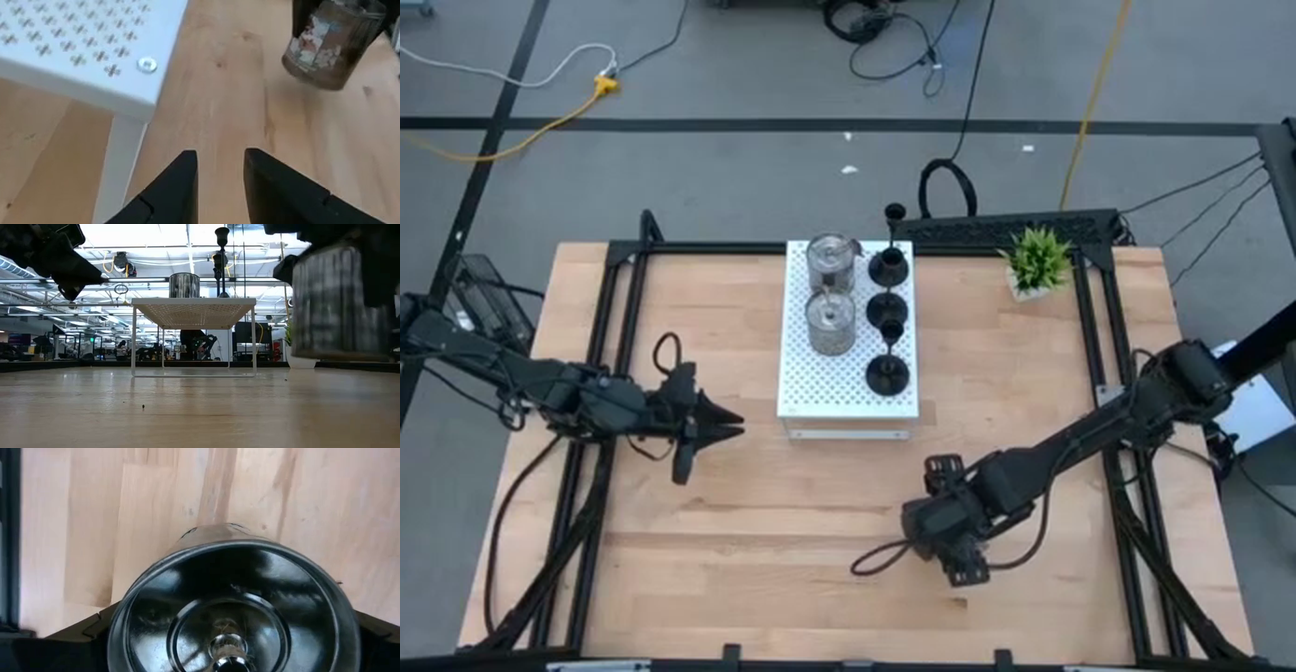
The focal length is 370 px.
Question: If the hand keeps moving straight where it points, how far until the fingertips are level with the white perforated rectangular board at (14, 15)? Round it.
Answer: 0.08 meters.

Question: Left or right of the claw is the white perforated rectangular board at (14, 15)?
Answer: Left.

Question: For the white perforated rectangular board at (14, 15), give the up-or-down offset from the gripper's boresight in the wrist image. Round it.
Answer: Up by 0.03 meters.

